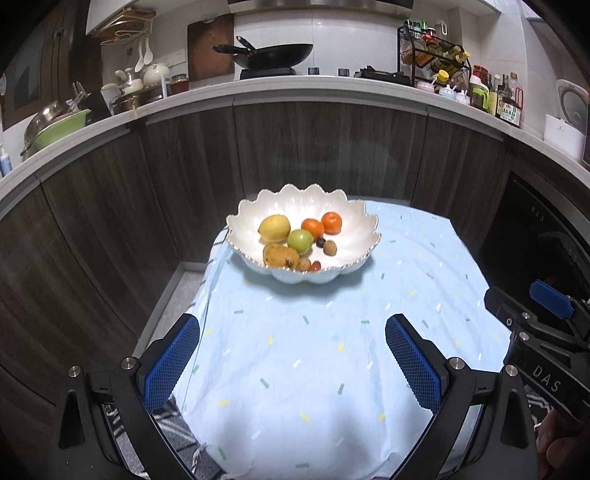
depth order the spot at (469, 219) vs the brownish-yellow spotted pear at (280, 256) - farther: The spot at (469, 219)
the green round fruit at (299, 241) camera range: 15.6 inches
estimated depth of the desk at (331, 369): 10.3 inches
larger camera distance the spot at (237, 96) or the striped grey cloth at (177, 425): The spot at (237, 96)
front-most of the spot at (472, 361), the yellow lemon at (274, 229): The spot at (472, 361)
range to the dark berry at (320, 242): 17.1 inches
